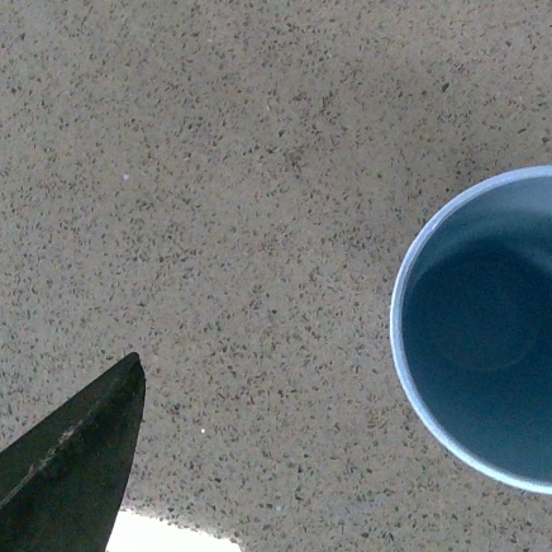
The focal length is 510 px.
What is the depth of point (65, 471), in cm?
7.2
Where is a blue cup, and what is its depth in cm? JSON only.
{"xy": [550, 263], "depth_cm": 19.8}
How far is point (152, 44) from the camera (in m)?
0.265
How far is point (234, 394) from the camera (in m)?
0.235
